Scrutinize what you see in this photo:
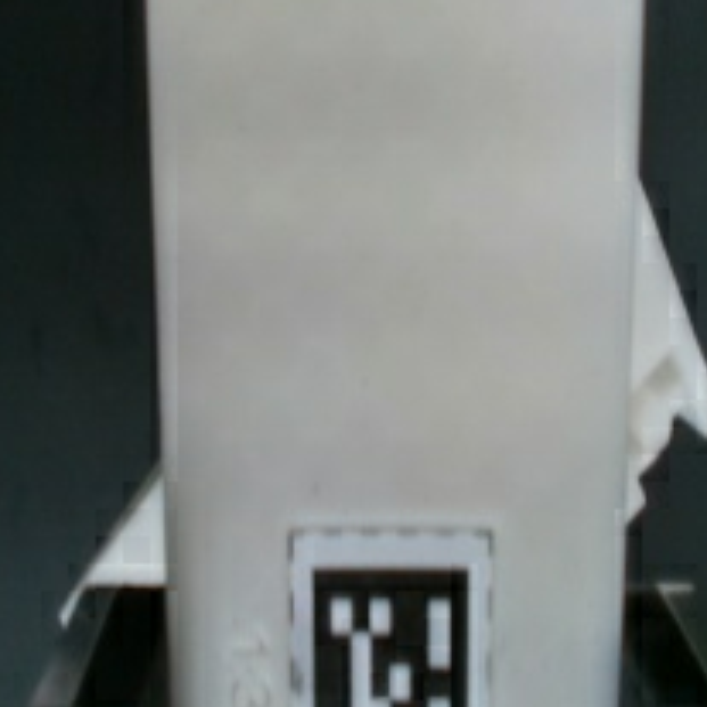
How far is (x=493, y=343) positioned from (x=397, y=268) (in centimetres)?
1.4

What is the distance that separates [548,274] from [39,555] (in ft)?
0.84

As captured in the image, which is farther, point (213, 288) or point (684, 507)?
point (684, 507)

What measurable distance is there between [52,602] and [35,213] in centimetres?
10.3

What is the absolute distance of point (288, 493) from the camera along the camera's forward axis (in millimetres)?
71

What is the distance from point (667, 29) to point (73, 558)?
292 mm

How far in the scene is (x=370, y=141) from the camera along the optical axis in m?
0.07

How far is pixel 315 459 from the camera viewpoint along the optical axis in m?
0.07

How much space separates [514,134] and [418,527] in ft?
0.10

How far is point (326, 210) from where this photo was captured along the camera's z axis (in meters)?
0.07

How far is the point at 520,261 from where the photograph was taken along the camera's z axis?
6.9cm

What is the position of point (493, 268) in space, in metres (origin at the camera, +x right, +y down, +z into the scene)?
(0.018, -0.006, 0.069)

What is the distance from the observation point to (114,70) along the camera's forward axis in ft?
0.75

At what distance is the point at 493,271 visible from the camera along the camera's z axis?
0.227 ft

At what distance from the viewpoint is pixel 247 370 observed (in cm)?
7.0

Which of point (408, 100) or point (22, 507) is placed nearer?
point (408, 100)

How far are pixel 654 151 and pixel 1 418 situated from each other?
11.59 inches

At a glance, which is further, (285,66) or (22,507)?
(22,507)

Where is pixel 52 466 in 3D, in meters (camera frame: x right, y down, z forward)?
(-0.138, 0.029, 0.248)

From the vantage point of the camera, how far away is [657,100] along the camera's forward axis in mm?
226

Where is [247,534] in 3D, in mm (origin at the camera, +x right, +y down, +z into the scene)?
(-14, 13, 71)
